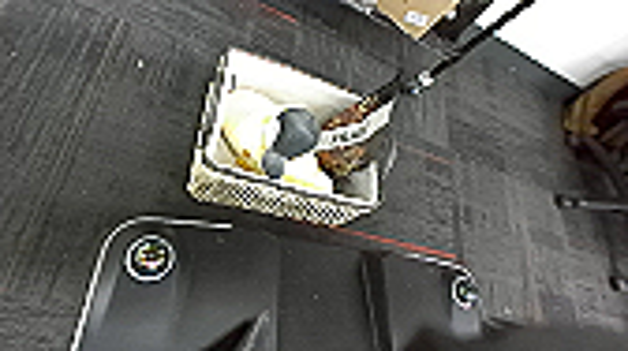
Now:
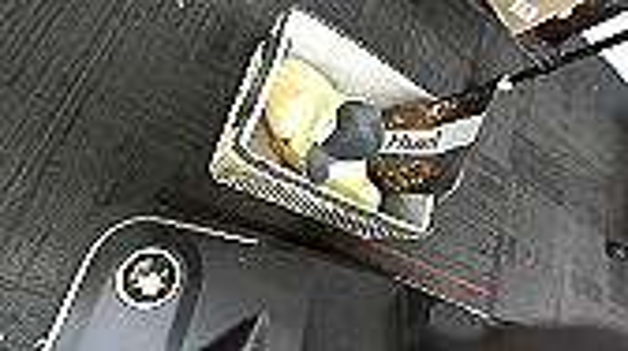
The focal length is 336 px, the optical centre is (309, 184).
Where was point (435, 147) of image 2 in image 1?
[365, 134]
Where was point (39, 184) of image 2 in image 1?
[47, 226]
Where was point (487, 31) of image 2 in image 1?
[404, 41]
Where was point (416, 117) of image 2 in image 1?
[350, 116]
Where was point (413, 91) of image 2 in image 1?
[342, 96]
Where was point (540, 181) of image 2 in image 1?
[480, 154]
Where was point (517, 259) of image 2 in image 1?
[476, 224]
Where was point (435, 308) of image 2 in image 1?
[387, 258]
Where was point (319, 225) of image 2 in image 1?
[291, 223]
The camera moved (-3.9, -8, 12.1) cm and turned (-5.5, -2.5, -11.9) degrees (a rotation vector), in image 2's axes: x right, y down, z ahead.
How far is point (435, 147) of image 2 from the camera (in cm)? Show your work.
Match in image 1: (365, 134)
Lens distortion: small
Corrected for the turn = (365, 134) rotated by (5.5, 2.5, 11.9) degrees = (394, 115)
Shift in x = 394 - 435 = -41 px
Pixels from centre = 394 - 309 = 85 px
Depth = (focal length · move right - pixels from centre · move ahead) / shift = (336 · (-3.9) - 85 · 12.1) / (-41) = (-1310.4 - 1028.5) / (-41) = -2338.9 / (-41) = 57.0 cm
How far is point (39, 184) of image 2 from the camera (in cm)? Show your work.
Match in image 1: (47, 226)
Lens distortion: small
Corrected for the turn = (47, 226) rotated by (5.5, 2.5, 11.9) degrees = (70, 141)
Shift in y = 141 - 184 = -43 px
Pixels from centre = 141 - 184 = -43 px
Depth = (focal length · move down - pixels from centre · move ahead) / shift = (336 · (-8) - (-43) · 12.1) / (-43) = (-2688 - (-520.3)) / (-43) = -2167.7 / (-43) = 50.4 cm
